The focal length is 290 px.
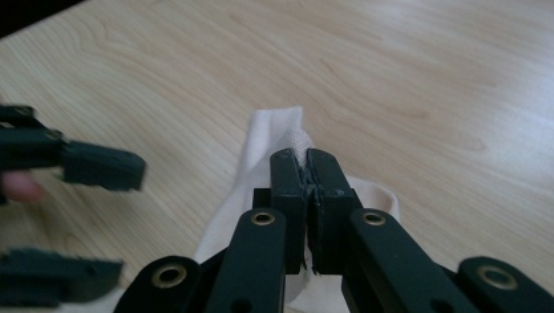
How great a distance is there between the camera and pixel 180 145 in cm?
20.7

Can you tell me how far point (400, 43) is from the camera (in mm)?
254

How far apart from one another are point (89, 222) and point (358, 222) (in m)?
0.175

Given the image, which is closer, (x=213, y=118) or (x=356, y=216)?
(x=356, y=216)

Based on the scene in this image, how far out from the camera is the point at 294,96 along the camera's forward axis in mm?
226

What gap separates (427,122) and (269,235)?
0.180 m

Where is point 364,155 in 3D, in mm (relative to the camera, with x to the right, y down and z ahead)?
(58, 0, 191)

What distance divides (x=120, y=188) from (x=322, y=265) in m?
0.133

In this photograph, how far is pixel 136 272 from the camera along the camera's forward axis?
0.520 ft

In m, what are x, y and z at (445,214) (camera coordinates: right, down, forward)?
(0.097, 0.033, 0.165)

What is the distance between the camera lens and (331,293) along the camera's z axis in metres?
0.140

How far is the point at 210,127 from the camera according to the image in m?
0.214

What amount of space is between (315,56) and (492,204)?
6.71 inches

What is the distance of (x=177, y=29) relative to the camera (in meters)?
0.289

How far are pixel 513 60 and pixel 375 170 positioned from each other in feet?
0.538

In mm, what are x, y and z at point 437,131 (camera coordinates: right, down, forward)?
(111, -17, 198)

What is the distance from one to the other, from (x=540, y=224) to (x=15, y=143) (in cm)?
27.1

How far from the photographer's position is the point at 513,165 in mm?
180

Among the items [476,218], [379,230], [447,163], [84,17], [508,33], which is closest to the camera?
[379,230]

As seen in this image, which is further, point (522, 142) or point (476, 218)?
point (522, 142)

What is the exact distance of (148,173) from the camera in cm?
19.5

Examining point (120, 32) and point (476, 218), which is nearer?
point (476, 218)

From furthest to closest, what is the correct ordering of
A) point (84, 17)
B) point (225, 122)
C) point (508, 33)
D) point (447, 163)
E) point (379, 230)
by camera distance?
point (84, 17), point (508, 33), point (225, 122), point (447, 163), point (379, 230)
